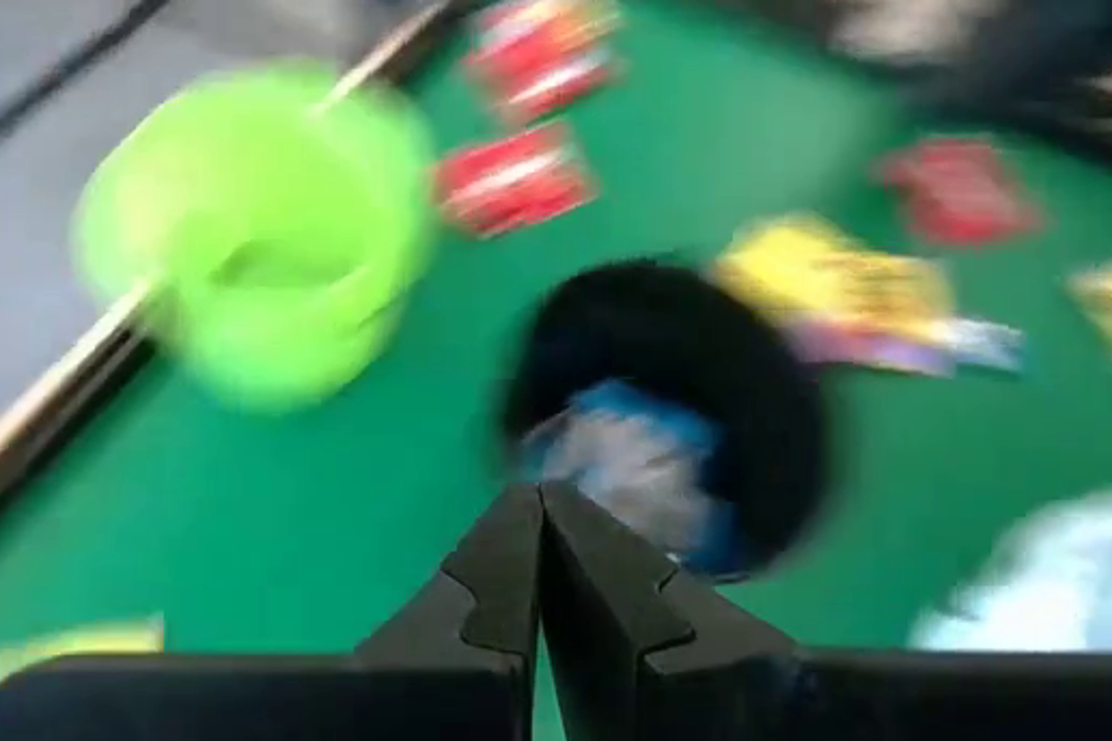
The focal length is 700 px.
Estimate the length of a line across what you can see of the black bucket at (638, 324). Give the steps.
Actual size ≈ 14.4 cm
Edge pixels: (533, 322), (827, 481)
Size in the image = sqrt((827 - 533)^2 + (481 - 322)^2) = 334 px
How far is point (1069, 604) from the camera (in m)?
0.315
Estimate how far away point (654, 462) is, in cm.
34.2
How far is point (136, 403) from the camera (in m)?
0.403
